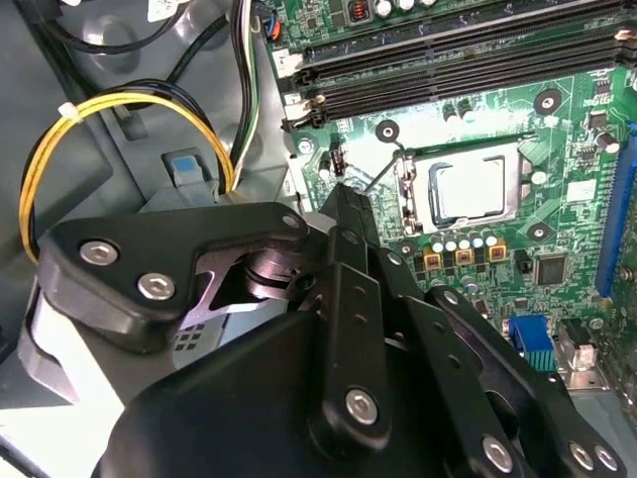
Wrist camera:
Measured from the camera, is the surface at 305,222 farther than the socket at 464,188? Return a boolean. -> False
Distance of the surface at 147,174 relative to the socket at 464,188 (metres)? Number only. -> 0.187
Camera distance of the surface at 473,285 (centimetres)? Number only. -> 24.6
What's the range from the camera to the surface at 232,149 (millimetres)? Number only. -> 207
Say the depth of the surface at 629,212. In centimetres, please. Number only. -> 19.8
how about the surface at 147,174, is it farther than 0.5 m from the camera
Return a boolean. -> False
